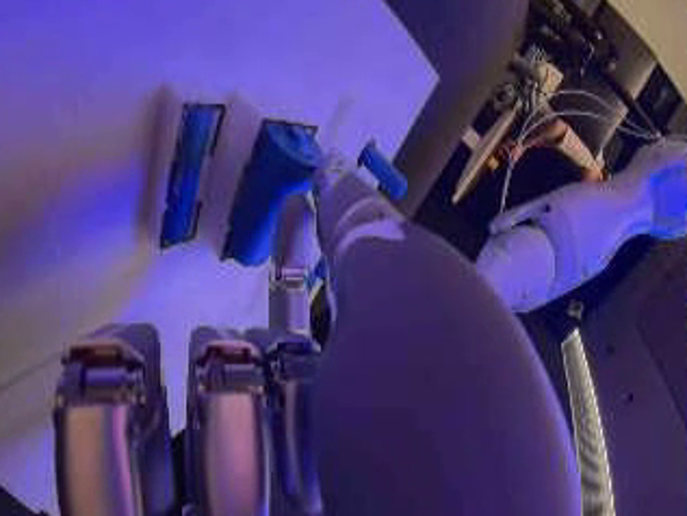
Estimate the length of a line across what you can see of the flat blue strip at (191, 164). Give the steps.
Real size ≈ 5.6 cm
Opposite edges: (174, 246), (204, 104)
Size in pixels = √((204 − 174)² + (246 − 104)²) = 145 px
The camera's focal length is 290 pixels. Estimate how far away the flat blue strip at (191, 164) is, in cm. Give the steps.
Depth = focal length × real size ÷ size in pixels = 290 × 5.6 ÷ 145 = 11.2 cm
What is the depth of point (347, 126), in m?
0.197
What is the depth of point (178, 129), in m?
0.100
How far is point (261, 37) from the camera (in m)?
0.102
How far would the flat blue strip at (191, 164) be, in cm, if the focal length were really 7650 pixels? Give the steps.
Depth = focal length × real size ÷ size in pixels = 7650 × 5.6 ÷ 145 = 295.4 cm
